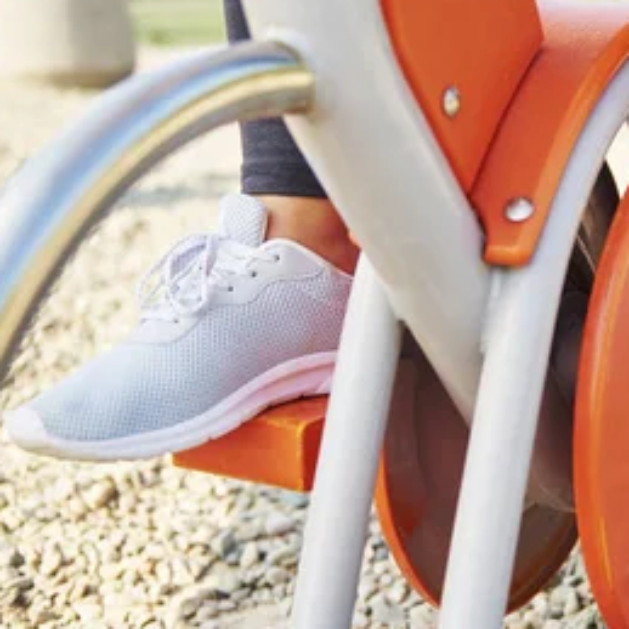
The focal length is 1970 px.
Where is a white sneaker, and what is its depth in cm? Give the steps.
Location: (200, 348)
Edges: (40, 452), (329, 263)
Size in pixels = sqrt((329 - 40)^2 + (452 - 263)^2) = 345 px
Real size ≈ 24.7 cm
Depth = focal length * real size / size in pixels = 1970 * 24.7 / 345 = 141.0 cm
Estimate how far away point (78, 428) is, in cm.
132.7
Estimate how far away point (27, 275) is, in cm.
102.0
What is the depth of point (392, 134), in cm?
124.3
